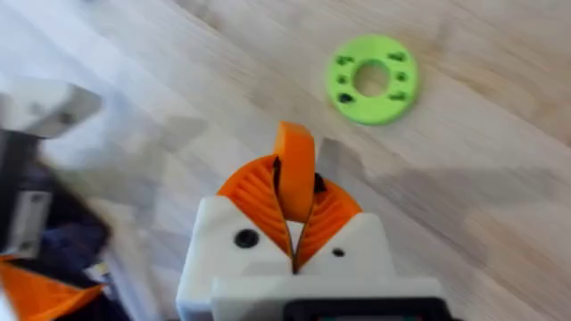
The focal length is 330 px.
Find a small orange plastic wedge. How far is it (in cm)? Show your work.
Position in the image: (294, 148)
Edge pixels: (280, 171), (314, 171)
Size in pixels = 314 - 280 = 34 px
True size ≈ 1.9 cm
Depth = focal length · true size / size in pixels = 330 · 1.9 / 34 = 18.4 cm
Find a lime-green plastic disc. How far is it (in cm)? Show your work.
Position in the image: (371, 111)
Edge pixels: (326, 79), (417, 79)
Size in pixels = 417 - 326 = 91 px
True size ≈ 8.8 cm
Depth = focal length · true size / size in pixels = 330 · 8.8 / 91 = 31.9 cm
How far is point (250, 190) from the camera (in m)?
0.172
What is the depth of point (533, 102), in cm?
30.3
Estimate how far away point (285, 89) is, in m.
0.365
